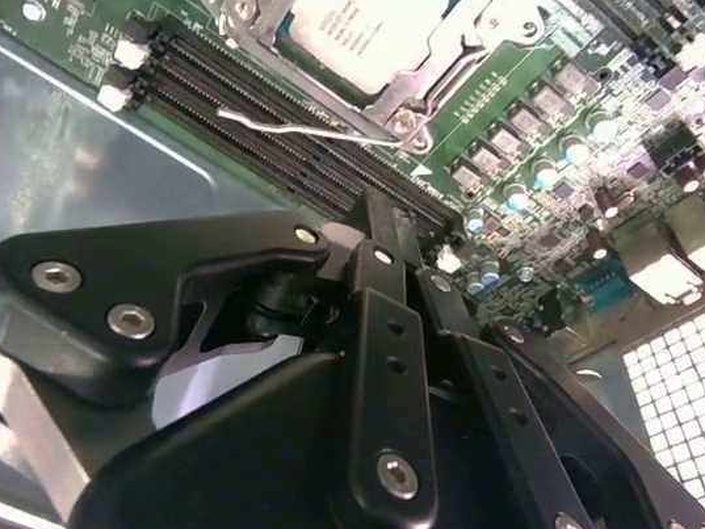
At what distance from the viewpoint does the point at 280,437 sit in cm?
6.9

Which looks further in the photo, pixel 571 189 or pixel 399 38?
pixel 571 189

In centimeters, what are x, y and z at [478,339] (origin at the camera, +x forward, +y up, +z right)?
(11.0, -1.6, 2.6)

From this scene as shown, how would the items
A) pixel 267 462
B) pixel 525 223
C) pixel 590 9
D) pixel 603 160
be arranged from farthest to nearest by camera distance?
1. pixel 525 223
2. pixel 603 160
3. pixel 590 9
4. pixel 267 462

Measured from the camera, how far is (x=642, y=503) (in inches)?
3.27

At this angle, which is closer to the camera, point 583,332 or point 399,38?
point 399,38

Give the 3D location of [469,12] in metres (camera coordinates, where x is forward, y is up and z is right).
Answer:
(0.168, 0.083, 0.038)

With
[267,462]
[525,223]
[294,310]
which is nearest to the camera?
[267,462]

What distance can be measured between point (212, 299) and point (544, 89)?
14.5 cm

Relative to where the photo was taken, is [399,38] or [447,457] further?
[399,38]

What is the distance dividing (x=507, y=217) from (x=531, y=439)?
16.0 cm

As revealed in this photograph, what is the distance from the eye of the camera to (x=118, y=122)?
209 mm

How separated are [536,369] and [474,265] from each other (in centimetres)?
14.3

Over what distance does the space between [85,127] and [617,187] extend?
214 mm

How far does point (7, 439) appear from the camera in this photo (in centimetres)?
7.4

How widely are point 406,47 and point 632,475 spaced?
0.144 meters

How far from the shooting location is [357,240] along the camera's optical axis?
12.8 cm

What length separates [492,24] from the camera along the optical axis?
6.72 inches

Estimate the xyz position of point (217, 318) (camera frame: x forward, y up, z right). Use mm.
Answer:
(104, -11, -27)

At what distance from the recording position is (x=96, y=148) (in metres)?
0.195

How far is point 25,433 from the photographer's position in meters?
0.068

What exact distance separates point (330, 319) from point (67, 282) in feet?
0.173

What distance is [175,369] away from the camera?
9.5cm
